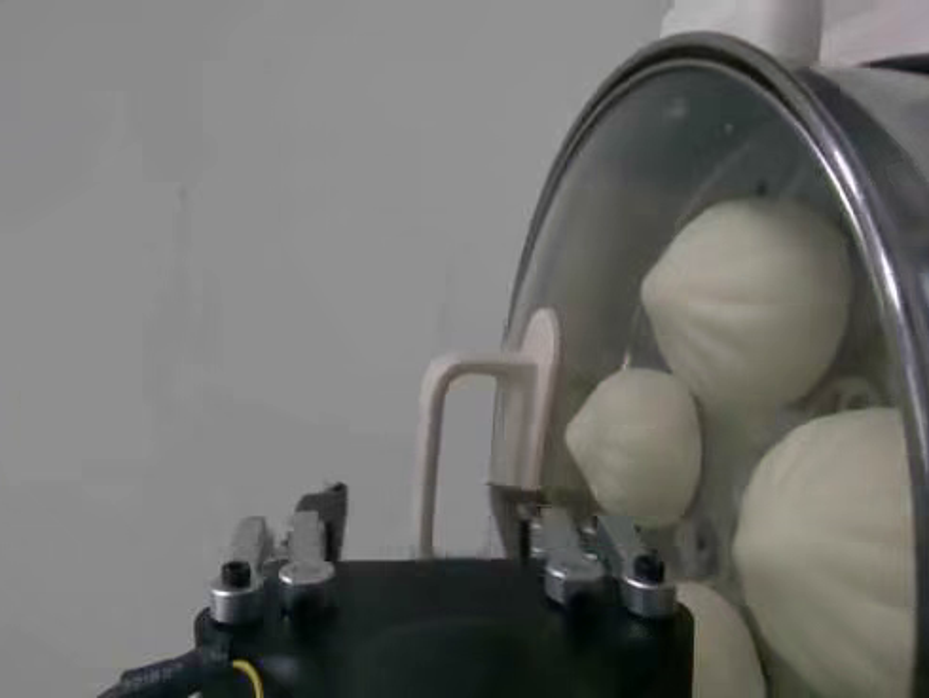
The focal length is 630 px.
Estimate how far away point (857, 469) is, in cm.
14.9
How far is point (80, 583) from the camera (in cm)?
52.9
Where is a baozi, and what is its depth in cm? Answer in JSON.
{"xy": [749, 279], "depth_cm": 20.2}
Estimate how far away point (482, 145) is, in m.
0.514
